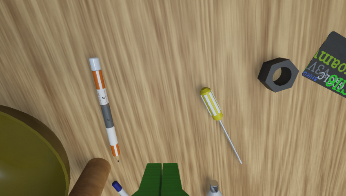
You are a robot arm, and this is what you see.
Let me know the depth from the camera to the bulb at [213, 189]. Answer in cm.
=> Approximately 23.7 centimeters.
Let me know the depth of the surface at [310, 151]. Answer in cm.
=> Approximately 24.5 centimeters.
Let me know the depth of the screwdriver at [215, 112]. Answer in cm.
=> Approximately 20.1 centimeters.
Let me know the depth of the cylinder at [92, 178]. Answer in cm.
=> Approximately 19.7 centimeters.
